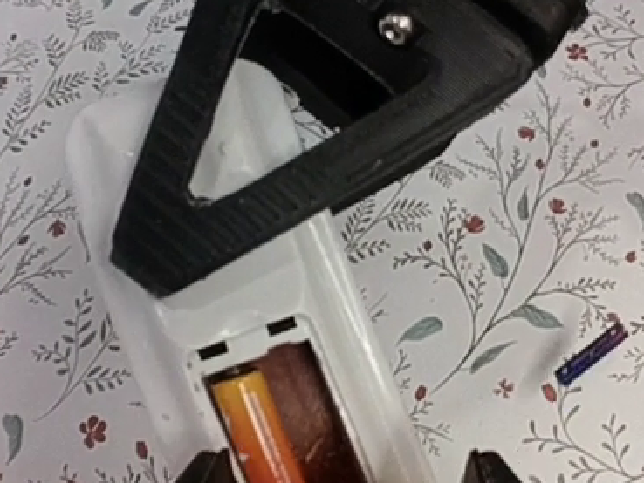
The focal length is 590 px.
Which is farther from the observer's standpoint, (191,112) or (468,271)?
(468,271)

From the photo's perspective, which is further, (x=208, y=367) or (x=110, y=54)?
(x=110, y=54)

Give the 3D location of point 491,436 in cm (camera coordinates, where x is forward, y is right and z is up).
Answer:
(29.2, 8.7, -10.3)

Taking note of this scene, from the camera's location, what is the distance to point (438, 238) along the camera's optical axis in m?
0.343

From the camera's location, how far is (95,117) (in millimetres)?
110

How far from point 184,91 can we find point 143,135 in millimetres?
13

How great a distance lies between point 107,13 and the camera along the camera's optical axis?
1.432 feet

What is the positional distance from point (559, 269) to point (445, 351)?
0.282 ft

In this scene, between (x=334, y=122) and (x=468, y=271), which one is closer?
(x=334, y=122)

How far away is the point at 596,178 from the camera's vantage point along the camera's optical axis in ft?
1.174

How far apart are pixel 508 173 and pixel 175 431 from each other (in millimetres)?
305

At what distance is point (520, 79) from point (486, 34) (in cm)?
1.0

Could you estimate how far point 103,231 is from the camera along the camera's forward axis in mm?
107

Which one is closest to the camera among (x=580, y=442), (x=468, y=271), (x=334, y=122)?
(x=334, y=122)

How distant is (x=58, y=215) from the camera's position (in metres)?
0.355

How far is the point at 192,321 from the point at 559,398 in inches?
10.06

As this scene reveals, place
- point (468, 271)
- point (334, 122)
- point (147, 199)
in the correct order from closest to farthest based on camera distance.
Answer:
point (147, 199)
point (334, 122)
point (468, 271)

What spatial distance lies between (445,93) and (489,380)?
0.240 metres

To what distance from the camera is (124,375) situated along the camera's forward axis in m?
0.310

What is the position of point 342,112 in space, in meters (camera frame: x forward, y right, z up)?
(0.133, 0.005, 0.029)

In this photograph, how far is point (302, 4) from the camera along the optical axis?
10.6 cm

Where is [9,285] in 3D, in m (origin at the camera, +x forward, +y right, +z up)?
(0.334, -0.192, -0.031)

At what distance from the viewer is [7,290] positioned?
0.332 m
